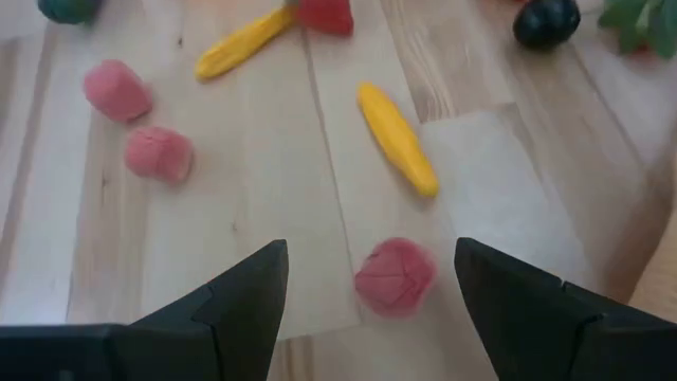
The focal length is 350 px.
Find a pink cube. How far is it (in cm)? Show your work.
Position in the image: (116, 91)
Edges: (99, 111), (135, 75)
Size in pixels = √((135 - 99)² + (111 - 75)²) = 51 px
Actual size ≈ 2.6 cm
Distance = focal length × actual size / size in pixels = 350 × 2.6 / 51 = 17.8 cm
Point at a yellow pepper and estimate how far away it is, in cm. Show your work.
Position in the image: (391, 130)
Edges: (382, 149), (412, 131)
Size in pixels = √((412 - 382)² + (149 - 131)²) = 35 px
Actual size ≈ 1.5 cm
Distance = focal length × actual size / size in pixels = 350 × 1.5 / 35 = 15.0 cm
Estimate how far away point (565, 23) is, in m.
0.15
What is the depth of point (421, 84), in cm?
16.8
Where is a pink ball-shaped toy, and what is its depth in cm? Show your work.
Position in the image: (396, 275)
Edges: (374, 310), (417, 244)
Size in pixels = √((417 - 374)² + (310 - 244)²) = 79 px
Actual size ≈ 2.7 cm
Distance = focal length × actual size / size in pixels = 350 × 2.7 / 79 = 12.0 cm
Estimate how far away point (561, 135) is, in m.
0.15
